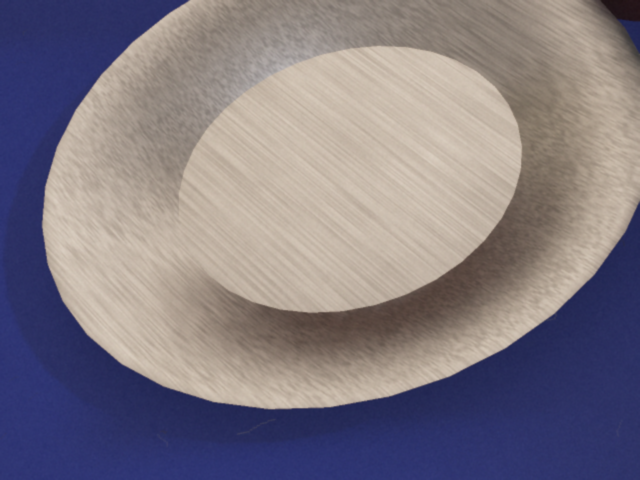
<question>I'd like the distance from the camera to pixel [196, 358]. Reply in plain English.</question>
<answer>The camera's distance to pixel [196, 358] comes out to 520 mm.</answer>
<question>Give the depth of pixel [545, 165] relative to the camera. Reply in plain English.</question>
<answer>The camera's distance to pixel [545, 165] comes out to 547 mm.</answer>
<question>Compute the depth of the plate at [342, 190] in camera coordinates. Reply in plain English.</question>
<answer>The photo places the plate at [342, 190] at a depth of 567 mm.</answer>
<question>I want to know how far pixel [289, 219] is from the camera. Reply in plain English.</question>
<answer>From the viewpoint of this photo, pixel [289, 219] is 564 mm away.</answer>
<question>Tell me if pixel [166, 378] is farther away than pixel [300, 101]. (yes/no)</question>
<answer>no</answer>
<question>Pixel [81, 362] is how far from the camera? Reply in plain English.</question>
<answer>The estimated depth of pixel [81, 362] from the camera is 550 mm.</answer>
